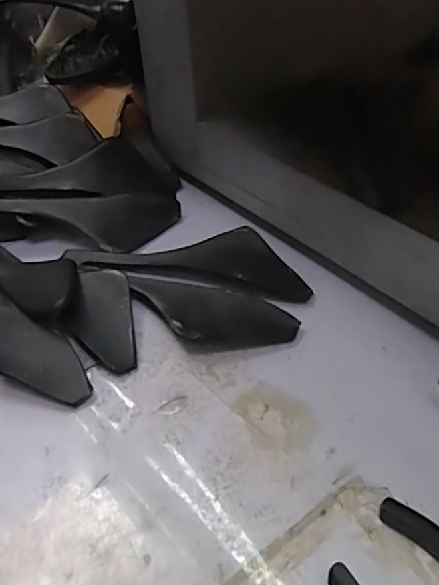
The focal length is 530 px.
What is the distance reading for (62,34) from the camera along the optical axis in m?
0.678

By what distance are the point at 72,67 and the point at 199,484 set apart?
0.521 meters

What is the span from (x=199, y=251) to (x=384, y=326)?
0.564ft

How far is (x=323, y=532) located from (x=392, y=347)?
15.7 centimetres

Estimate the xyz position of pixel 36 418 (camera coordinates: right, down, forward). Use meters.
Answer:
(-0.131, 0.089, 0.377)

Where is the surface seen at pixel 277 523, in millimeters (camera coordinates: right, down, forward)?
(33, 133, 317)

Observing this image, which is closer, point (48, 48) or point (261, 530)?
point (261, 530)

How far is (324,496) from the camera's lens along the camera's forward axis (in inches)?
12.94

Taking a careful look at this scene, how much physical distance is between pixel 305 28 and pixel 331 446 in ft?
1.472

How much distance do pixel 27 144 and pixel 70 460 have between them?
34.1cm

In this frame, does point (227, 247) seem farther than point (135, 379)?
Yes

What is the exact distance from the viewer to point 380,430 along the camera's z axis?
14.13 inches

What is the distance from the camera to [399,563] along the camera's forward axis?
0.983 feet

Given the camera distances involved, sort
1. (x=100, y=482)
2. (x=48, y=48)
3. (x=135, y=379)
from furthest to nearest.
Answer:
1. (x=48, y=48)
2. (x=135, y=379)
3. (x=100, y=482)

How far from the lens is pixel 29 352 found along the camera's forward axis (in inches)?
15.58

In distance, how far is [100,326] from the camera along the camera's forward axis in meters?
0.422

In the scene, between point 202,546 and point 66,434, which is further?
point 66,434

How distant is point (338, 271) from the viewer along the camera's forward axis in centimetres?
47.2

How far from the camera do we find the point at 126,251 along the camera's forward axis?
51.3 centimetres

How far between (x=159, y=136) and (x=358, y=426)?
1.317ft

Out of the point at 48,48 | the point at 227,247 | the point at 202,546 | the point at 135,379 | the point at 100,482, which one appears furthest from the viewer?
the point at 48,48

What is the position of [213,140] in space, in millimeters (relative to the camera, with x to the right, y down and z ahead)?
(-6, -154, 527)

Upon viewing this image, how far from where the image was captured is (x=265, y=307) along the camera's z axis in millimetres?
432
